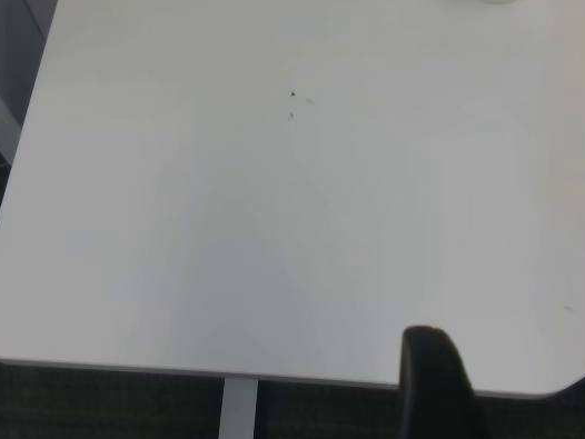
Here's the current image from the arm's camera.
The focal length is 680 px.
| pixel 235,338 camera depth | 48.5 cm |
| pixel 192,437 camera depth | 132.2 cm |
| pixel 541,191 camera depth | 53.0 cm |
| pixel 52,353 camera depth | 48.4 cm |
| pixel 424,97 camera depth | 57.2 cm |
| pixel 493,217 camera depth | 52.2 cm |
